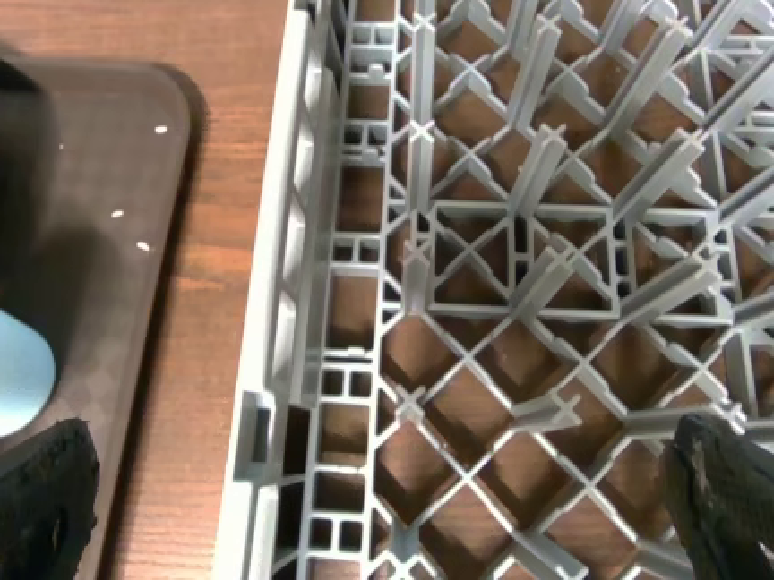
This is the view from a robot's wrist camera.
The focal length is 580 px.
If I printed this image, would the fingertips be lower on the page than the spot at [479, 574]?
no
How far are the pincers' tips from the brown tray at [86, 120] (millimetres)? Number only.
326
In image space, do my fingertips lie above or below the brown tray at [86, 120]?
below
